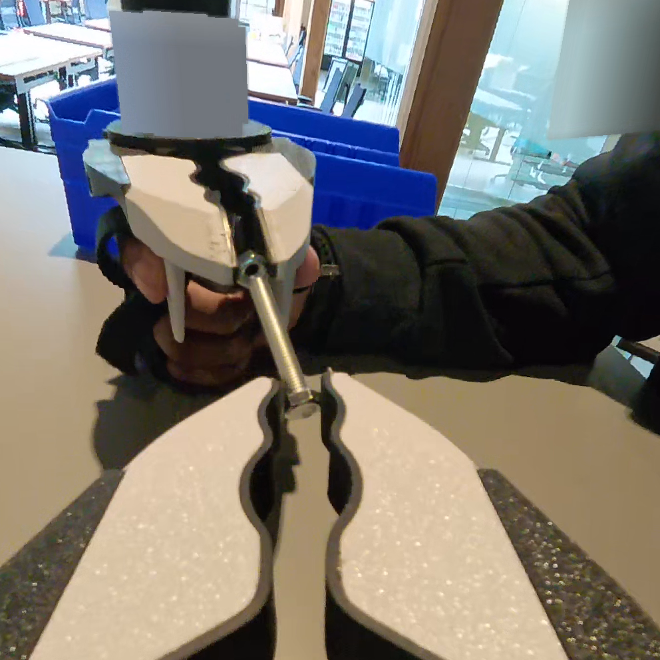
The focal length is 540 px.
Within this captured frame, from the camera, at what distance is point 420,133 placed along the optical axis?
1782mm

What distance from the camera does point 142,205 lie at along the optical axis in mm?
181

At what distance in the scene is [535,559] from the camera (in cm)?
7.6

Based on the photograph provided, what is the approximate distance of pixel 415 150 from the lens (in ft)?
5.897

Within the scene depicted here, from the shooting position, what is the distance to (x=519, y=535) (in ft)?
0.266

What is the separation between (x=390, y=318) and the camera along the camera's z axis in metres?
0.359

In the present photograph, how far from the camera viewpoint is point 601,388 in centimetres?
40.5

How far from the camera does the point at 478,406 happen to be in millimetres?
348
